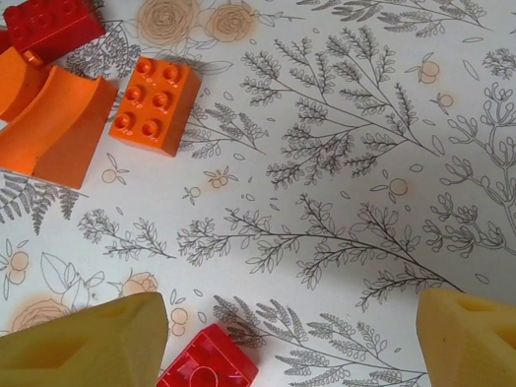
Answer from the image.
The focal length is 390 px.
**Question:** So if I just push forward from here, do I pass within 4 cm of the small red block at (206,371)? Yes or no?
**Answer:** no

**Question:** How far apart sideways are the gripper tips and the dark red block at (53,17), and in what direction?
**Answer:** Roughly 13.7 cm left for the dark red block at (53,17).

**Question:** In the gripper's frame of reference, is the dark red block at (53,17) up or down from the jaws' axis, and how much?
**Answer:** A correction of 5.4 cm up.

**Question:** Forward gap along the gripper's axis between gripper tips and the small red block at (206,371)?
**Answer:** The small red block at (206,371): 4.5 cm.

**Question:** Along the gripper's pointing direction, would the dark red block at (53,17) lie beyond a 20 cm advance? Yes or no?
**Answer:** no

